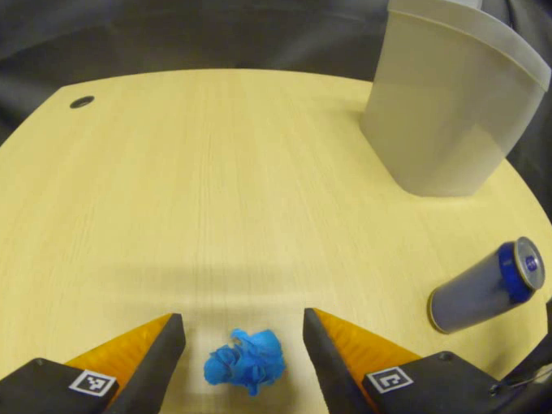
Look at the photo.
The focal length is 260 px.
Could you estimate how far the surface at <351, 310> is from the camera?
Roughly 18.8 cm.
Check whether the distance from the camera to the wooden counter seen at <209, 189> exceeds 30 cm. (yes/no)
No.
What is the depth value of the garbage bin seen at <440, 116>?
It's roughly 20.2 cm from the lens.
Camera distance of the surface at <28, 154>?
Depth: 25.3 cm.
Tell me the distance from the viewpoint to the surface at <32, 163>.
I'd estimate 24.2 cm.
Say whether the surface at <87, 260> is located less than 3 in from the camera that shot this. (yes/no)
No.
